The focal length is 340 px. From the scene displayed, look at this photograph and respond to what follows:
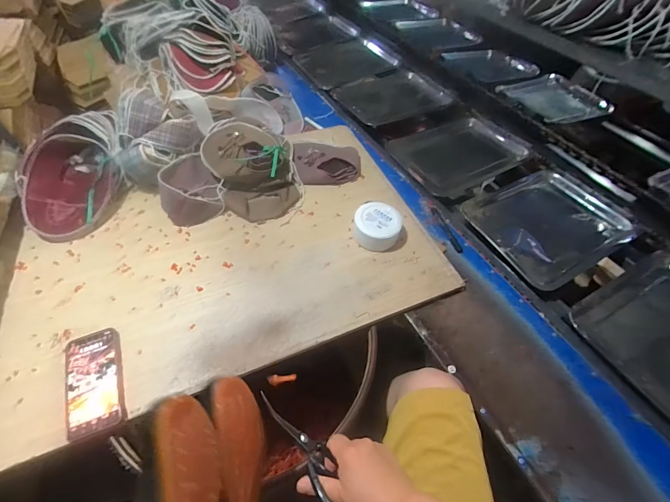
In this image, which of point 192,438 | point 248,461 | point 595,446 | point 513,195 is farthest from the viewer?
point 513,195

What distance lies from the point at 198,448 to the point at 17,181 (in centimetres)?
76.2

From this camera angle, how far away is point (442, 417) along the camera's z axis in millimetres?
505

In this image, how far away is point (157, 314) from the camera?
0.627m

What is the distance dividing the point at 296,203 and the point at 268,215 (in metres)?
0.074

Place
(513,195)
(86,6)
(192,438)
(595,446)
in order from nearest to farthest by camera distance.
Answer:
(192,438) < (595,446) < (513,195) < (86,6)

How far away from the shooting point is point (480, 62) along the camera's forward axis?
4.749ft

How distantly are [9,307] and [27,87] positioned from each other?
0.589 metres

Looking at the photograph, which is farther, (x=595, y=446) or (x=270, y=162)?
(x=270, y=162)

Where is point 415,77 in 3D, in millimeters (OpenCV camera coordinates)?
(292, -629, 1211)

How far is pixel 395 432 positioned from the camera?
1.709 ft

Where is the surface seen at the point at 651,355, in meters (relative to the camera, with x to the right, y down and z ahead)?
(0.572, 0.189, 0.606)

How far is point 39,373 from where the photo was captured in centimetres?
56.0

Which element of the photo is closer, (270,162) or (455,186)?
(270,162)

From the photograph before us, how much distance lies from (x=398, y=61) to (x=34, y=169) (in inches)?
47.13

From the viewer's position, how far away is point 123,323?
2.015 feet

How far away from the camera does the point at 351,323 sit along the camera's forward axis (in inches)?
25.26

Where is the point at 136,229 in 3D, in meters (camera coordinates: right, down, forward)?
(-0.436, -0.047, 0.739)

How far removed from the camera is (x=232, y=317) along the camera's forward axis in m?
0.631

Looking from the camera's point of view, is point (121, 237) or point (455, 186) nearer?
point (121, 237)

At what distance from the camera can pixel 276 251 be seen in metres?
0.729

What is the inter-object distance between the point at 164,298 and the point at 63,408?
0.723ft

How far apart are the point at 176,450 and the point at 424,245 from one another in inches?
23.80
